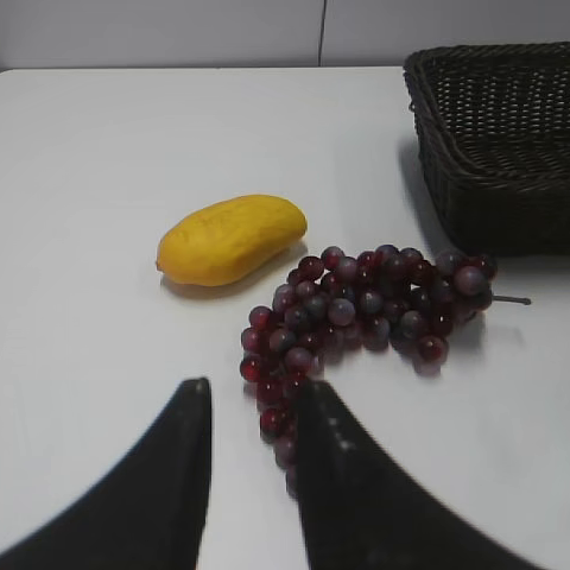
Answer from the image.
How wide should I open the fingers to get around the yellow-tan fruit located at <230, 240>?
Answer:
About 6.1 centimeters
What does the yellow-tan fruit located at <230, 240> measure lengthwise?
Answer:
About 12.1 centimeters
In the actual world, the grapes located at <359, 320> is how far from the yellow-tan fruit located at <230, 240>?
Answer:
About 10.6 centimeters
